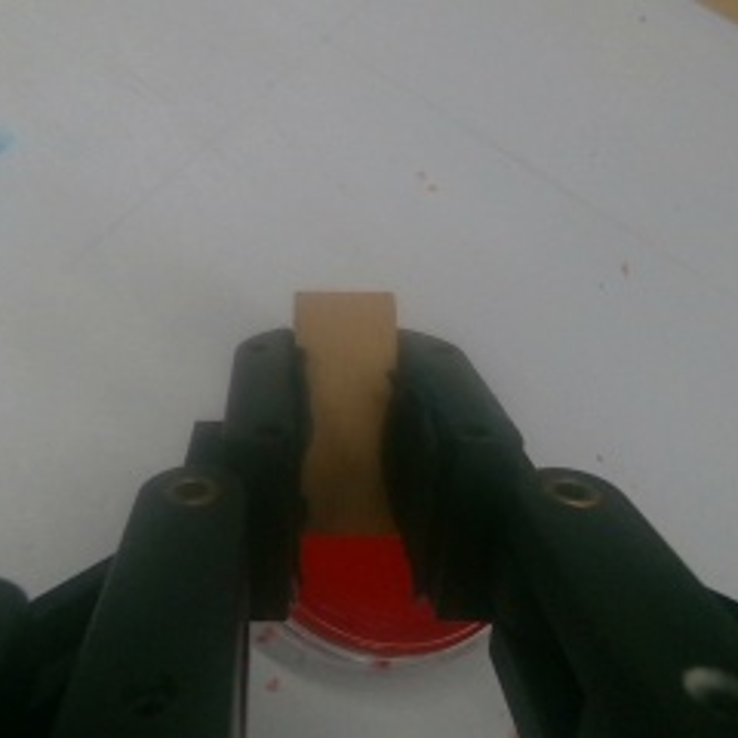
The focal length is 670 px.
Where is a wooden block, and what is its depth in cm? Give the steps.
Position in the image: (345, 321)
Endpoints: (345, 293), (345, 533)
Apparent size = 533 - 293 = 240 px
Actual size ≈ 3.6 cm
Depth = focal length · actual size / apparent size = 670 · 3.6 / 240 = 10.1 cm
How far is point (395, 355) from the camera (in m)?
0.101
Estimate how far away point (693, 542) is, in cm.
18.7
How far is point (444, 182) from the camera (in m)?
0.229
